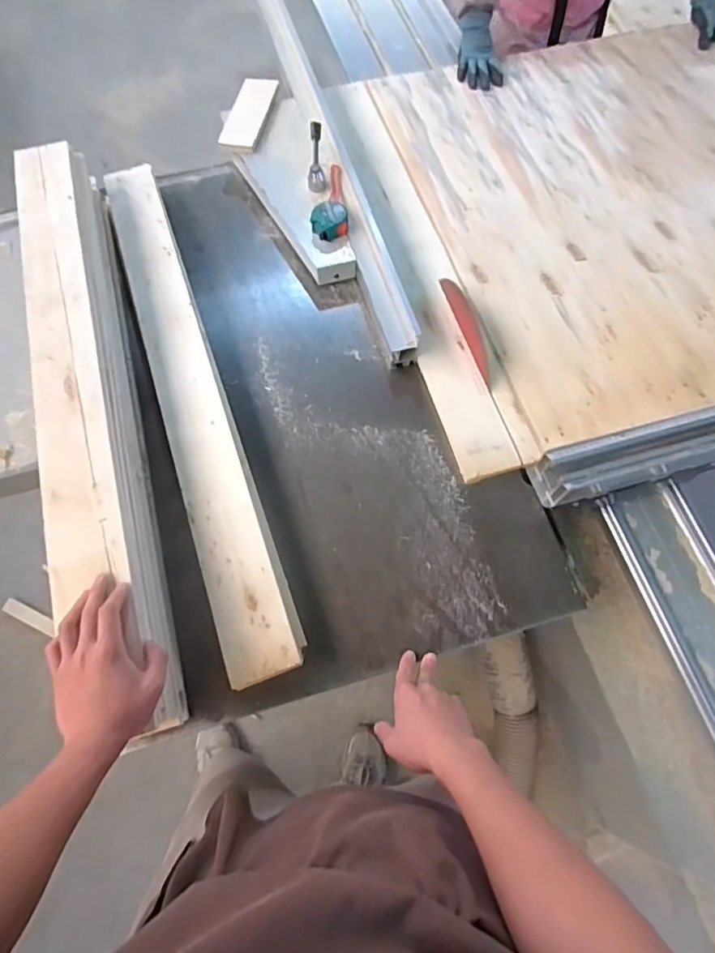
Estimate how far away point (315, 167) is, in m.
0.909
